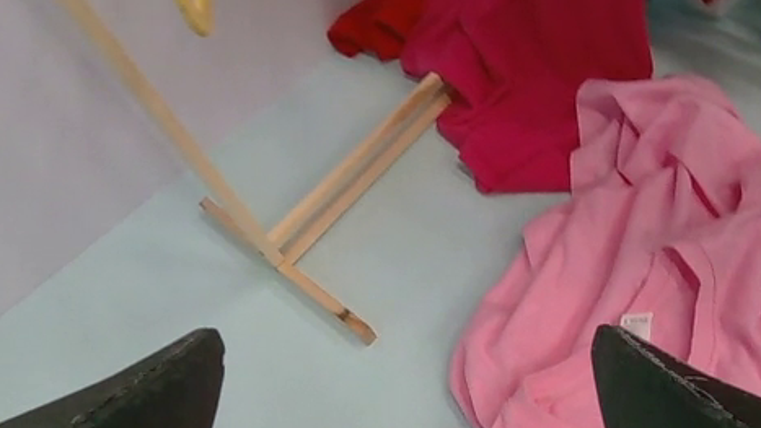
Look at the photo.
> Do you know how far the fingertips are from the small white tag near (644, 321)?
396 millimetres
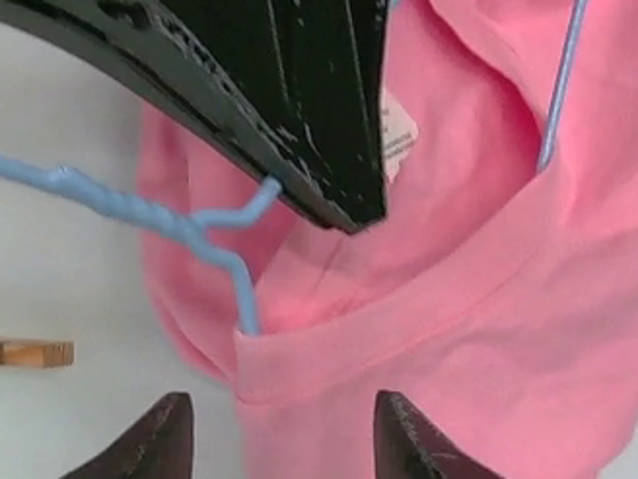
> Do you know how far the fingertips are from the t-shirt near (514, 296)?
164 millimetres
